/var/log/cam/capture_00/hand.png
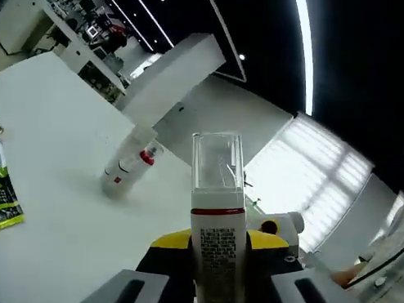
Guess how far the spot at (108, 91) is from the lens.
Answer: 276 cm.
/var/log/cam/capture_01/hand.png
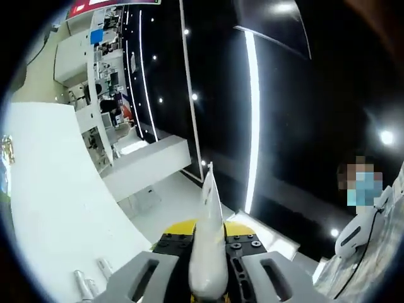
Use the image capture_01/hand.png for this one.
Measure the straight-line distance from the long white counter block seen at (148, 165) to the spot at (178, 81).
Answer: 208 cm.
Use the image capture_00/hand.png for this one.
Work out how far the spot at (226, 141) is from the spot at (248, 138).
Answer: 292 cm.
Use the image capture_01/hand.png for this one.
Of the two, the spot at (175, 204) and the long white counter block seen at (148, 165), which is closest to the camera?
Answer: The long white counter block seen at (148, 165).
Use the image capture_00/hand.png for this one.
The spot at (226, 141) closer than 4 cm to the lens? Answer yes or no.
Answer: No.
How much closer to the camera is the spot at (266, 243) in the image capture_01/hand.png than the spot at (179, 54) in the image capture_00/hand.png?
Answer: 47 cm.
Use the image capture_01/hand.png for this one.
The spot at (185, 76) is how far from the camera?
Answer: 253 cm.
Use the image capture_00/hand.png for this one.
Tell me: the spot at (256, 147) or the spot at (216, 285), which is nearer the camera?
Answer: The spot at (216, 285).
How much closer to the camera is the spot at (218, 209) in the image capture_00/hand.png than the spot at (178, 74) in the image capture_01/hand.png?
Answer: 254 cm.
